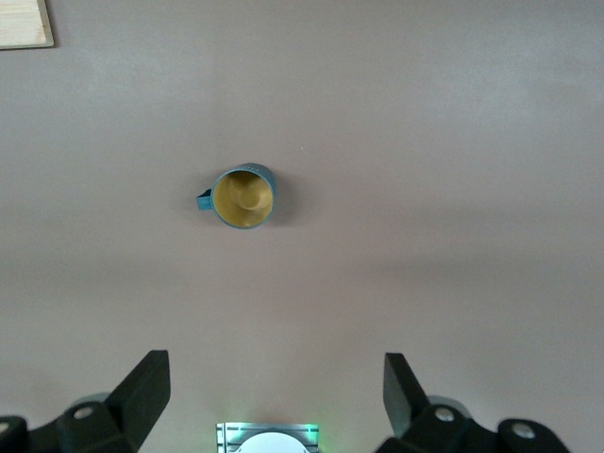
**Placing a thin print of this photo face up on a lightbox and looking down, which side would the handle at x=204, y=200 appear on: right or left?**
left

**With the camera's rightward direction counted as positive, is the sideways correction the gripper needs to line up with the handle at x=204, y=200 negative or positive?**
negative

